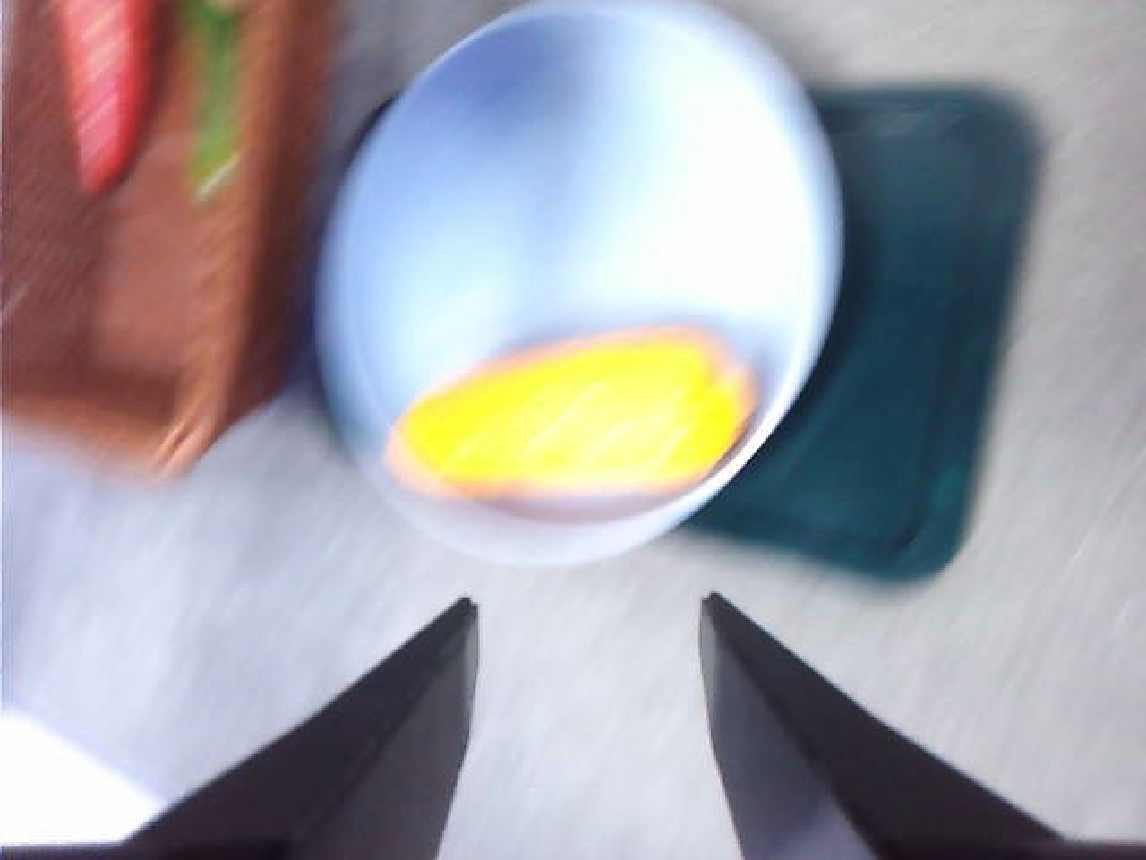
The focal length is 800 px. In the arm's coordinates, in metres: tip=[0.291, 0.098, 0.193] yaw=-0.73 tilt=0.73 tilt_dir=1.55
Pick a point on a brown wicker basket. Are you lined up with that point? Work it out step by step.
Brown wicker basket: at (149, 296)
Spot straight below the gripper: (840, 589)
Gap right in the picture: about -0.337 m
Gap up in the picture: about 0.140 m
Picture right, in the arm's axes = (cos(yaw), sin(yaw)) = (cos(-0.73), sin(-0.73)) = (0.745, -0.667)
Picture up, in the arm's axes = (-sin(yaw), cos(yaw)) = (0.667, 0.745)
Move = gap right * picture right + gap up * picture up = -0.337 * (0.745, -0.667) + 0.140 * (0.667, 0.745) = (-0.158, 0.329) m
Target = tip + move = (0.291, 0.098) + (-0.158, 0.329) = (0.133, 0.427) m
Length of the move = sqrt((-0.158)^2 + 0.329^2) = 0.365 m
Lined up (within 0.02 m)? 0.365 >= 0.02, so no
